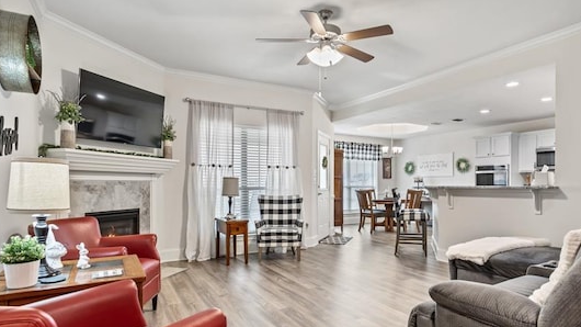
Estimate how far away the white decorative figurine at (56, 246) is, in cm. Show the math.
Edge pixels: (58, 226), (54, 270)
Real size ~ 24.8 cm
Size in the image = sqrt((58 - 54)**2 + (270 - 226)**2) = 44 px
Focal length ~ 350 px
Depth = focal length * real size / size in the image = 350 * 24.8 / 44 = 197.3 cm
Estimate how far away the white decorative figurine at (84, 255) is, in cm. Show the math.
Edge pixels: (82, 242), (82, 269)
Real size ~ 17.2 cm
Size in the image = 269 - 242 = 27 px
Depth = focal length * real size / size in the image = 350 * 17.2 / 27 = 223.0 cm
